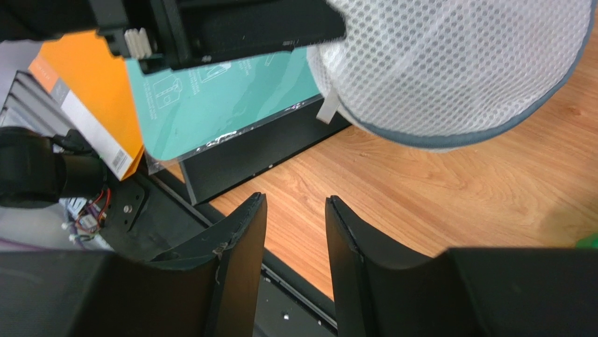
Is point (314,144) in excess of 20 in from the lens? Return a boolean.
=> False
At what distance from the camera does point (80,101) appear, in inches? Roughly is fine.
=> Approx. 18 in
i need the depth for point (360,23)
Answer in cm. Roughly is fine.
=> Approx. 15 cm
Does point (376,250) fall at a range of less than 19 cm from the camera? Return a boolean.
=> True
